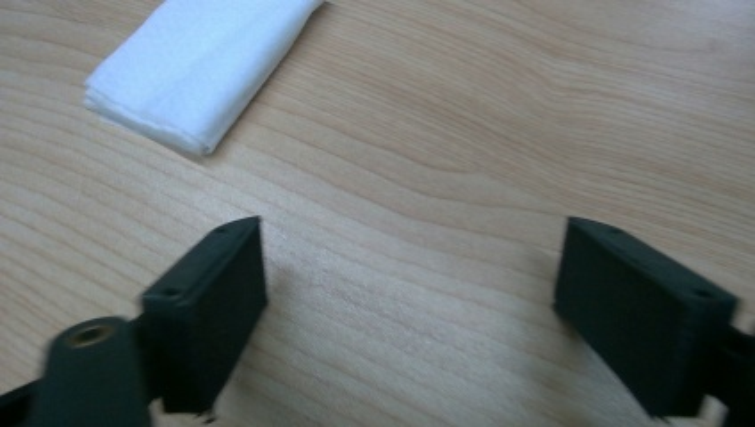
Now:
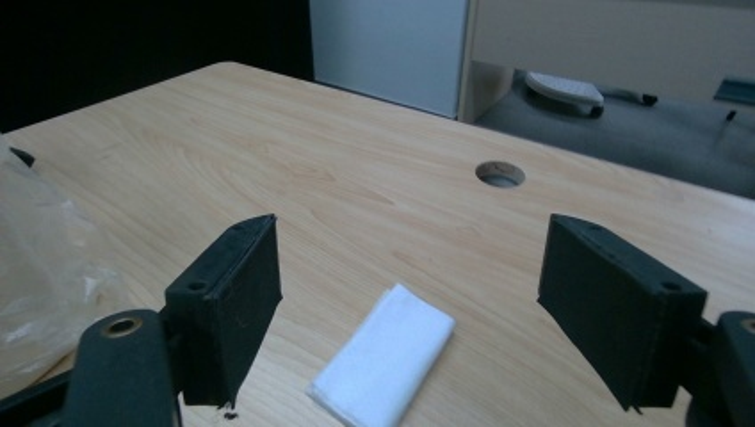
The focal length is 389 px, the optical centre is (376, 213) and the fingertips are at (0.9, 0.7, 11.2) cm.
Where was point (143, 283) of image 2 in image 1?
out of view
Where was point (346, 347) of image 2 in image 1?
[134, 34]
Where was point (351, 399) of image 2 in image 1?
[148, 95]
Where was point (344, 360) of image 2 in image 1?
[137, 47]
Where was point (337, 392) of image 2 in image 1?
[127, 90]
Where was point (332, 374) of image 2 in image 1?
[115, 66]
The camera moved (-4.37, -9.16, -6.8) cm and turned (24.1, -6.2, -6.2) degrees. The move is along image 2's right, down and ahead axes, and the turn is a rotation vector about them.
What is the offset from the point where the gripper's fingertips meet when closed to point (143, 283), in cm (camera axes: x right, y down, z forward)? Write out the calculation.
In image 1: out of view, so can't triangulate
Depth by eye ≈ 29.2 cm
Right of the camera ≈ -17.7 cm
Down from the camera ≈ 5.4 cm
From the fingertips = (right, down, depth) - fingertips = (-17.7, 5.4, 29.2) - (0.9, 0.7, 11.2) = (-18.6, 4.7, 18.0) cm
If I closed now, would that point be between the fingertips? no
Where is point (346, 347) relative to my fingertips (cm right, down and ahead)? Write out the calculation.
In image 1: (134, 34)
Lens distortion: small
With the camera's turn undone = (134, 34) rotated by (-24.1, 6.2, 6.2) degrees = (218, 194)
Disparity in y = 194 - 347 = -153 px
Pixels from centre = 194 - 213 = -19 px
Depth = (focal length · move down - pixels from centre · move ahead) / disparity = (389 · (-9.16) - (-19) · (-6.8)) / (-153) = (-3563.24 - 129.2) / (-153) = -3692.44 / (-153) = 24.1 cm
Right of the camera = (x - centre x) · depth / focal length = (346 - 376) · 24.1 / 389 = -1.9 cm
Down from the camera = (y - centre y) · depth / focal length = (347 - 213) · 24.1 / 389 = 8.3 cm
From the fingertips = (right, down, depth) - fingertips = (-1.9, 8.3, 24.1) - (0.9, 0.7, 11.2) = (-2.8, 7.6, 12.9) cm
If I closed now, would that point be between the fingertips? no
